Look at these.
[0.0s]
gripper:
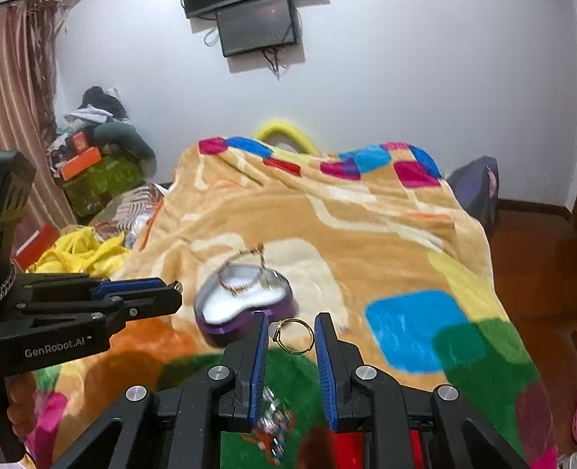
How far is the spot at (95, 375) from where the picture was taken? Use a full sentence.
The depth of the spot at (95, 375) is 17.9 cm.
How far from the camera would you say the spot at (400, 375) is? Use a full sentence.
From the lens, the spot at (400, 375) is about 18.7 cm away.
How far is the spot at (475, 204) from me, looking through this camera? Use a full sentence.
The spot at (475, 204) sits 110.2 cm from the camera.
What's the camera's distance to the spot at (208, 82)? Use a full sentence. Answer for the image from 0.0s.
Along the camera's viewing axis, the spot at (208, 82) is 134.8 cm out.
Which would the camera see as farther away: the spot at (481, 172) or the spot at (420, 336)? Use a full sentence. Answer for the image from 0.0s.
Measured from the camera, the farther of the spot at (481, 172) and the spot at (420, 336) is the spot at (481, 172).
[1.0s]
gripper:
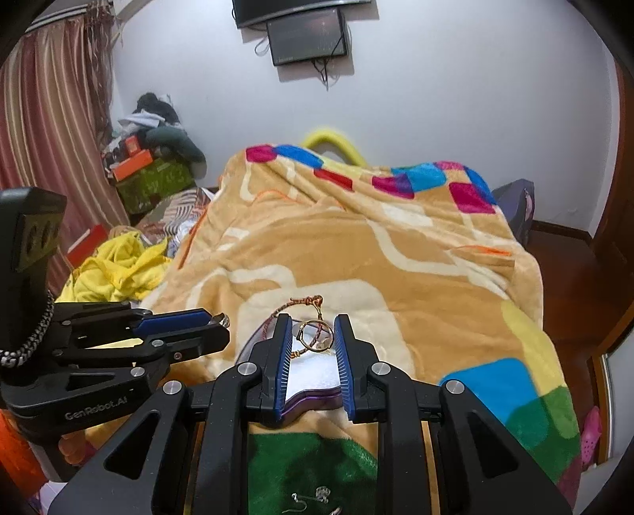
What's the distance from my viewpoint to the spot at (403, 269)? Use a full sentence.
The spot at (403, 269) lies at roughly 27.8 cm from the camera.
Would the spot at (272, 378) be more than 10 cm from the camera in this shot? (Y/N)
N
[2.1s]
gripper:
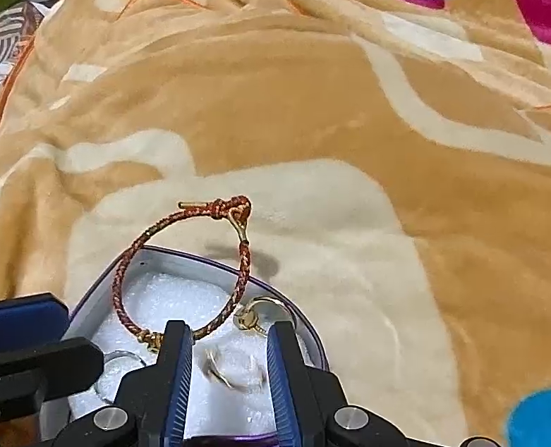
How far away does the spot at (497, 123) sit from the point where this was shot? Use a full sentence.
Seen from the camera, the spot at (497, 123) lies at a depth of 23.6 cm.
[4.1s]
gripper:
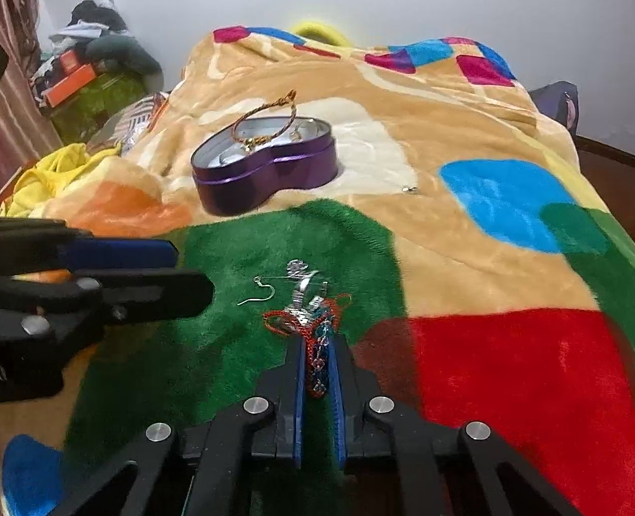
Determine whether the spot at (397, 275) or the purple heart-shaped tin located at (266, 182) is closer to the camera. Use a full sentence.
Between the spot at (397, 275) and the purple heart-shaped tin located at (266, 182), the one that comes first in depth is the spot at (397, 275).
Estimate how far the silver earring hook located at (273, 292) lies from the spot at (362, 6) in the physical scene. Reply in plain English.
Straight-line distance, the spot at (362, 6) to the silver earring hook located at (273, 292): 143.3 cm.
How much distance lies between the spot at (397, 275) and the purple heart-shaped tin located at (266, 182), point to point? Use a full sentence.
The 3D distance between the spot at (397, 275) and the purple heart-shaped tin located at (266, 182) comes to 10.6 cm.
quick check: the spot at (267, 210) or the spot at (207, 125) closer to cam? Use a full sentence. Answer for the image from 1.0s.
Measured from the camera, the closer of the spot at (267, 210) and the spot at (207, 125) is the spot at (267, 210).
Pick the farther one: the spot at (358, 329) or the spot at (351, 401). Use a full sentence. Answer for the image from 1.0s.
Checking the spot at (358, 329) against the spot at (351, 401), the farther from the camera turns out to be the spot at (358, 329).
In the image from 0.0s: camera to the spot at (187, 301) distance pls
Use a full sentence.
In camera coordinates, the spot at (187, 301) has a depth of 30.8 cm.
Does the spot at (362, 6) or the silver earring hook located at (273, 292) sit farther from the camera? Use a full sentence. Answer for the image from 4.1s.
Between the spot at (362, 6) and the silver earring hook located at (273, 292), the greater distance from the camera belongs to the spot at (362, 6).
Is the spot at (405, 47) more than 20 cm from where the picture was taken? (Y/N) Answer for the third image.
Y
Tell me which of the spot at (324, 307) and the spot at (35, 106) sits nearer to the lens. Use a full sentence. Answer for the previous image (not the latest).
Of the spot at (324, 307) and the spot at (35, 106), the one in front from the camera's view is the spot at (324, 307).
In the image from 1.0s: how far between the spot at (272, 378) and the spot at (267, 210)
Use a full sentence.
The segment joining the spot at (272, 378) and the spot at (267, 210) has a length of 45.4 cm.
